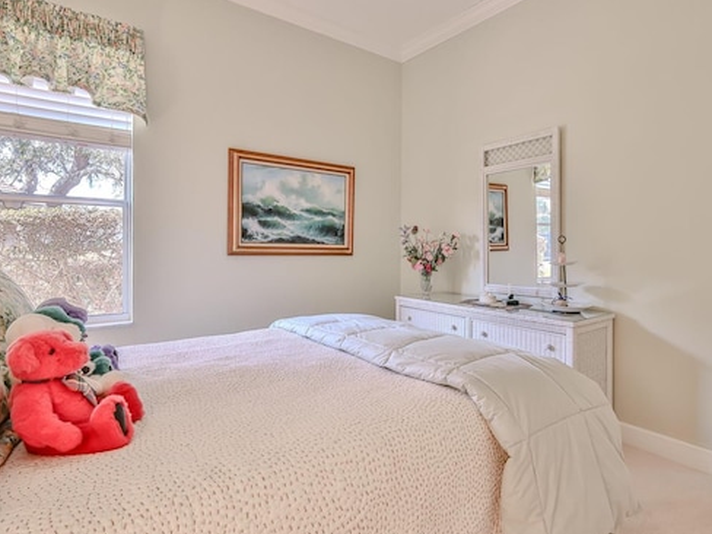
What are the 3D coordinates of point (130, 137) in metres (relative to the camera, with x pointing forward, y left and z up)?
(2.78, 1.43, 0.83)

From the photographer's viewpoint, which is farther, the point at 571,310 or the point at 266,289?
the point at 266,289

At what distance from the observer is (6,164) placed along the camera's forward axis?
2503mm

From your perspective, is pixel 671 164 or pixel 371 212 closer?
pixel 671 164

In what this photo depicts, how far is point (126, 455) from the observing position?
938 mm

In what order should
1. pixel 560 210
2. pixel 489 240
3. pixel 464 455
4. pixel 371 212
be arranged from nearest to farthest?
pixel 464 455, pixel 560 210, pixel 489 240, pixel 371 212

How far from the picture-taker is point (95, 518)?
745mm

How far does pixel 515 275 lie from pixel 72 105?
3.10 meters

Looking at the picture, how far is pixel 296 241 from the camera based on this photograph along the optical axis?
343cm

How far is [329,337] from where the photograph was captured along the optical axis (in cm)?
190

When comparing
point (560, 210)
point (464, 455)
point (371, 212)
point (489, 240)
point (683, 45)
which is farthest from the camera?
point (371, 212)

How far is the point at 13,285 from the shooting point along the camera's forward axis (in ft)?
4.98

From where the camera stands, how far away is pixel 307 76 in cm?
346

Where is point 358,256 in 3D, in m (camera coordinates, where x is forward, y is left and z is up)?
(3.79, -0.04, 0.10)

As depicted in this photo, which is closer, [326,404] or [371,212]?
[326,404]

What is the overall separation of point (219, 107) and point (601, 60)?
2.61m

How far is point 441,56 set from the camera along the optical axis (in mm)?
3606

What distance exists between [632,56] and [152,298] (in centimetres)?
338

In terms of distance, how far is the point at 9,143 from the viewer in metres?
2.51

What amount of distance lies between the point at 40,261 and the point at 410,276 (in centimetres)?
274

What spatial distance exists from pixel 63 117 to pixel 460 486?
115 inches

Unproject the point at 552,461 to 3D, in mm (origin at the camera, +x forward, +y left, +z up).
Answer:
(1155, -569, -561)

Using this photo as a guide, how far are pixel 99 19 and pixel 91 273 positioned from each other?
153 cm
